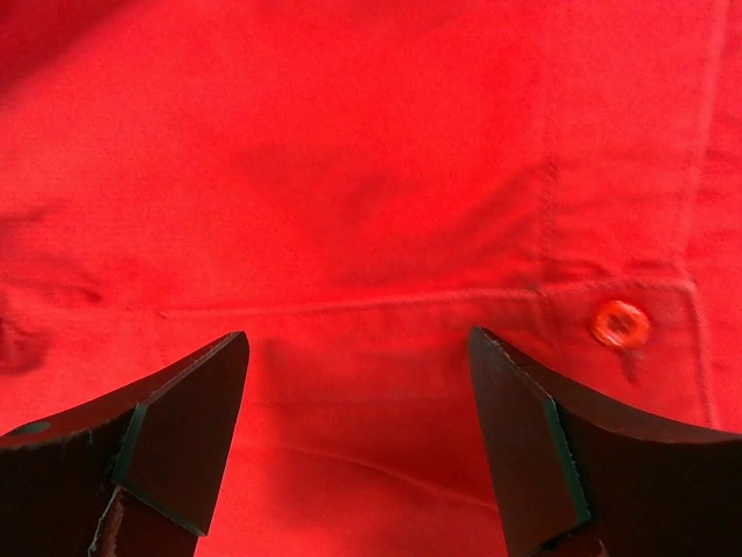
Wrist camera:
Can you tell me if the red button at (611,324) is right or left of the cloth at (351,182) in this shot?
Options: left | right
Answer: right
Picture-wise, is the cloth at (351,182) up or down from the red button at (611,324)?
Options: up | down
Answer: up
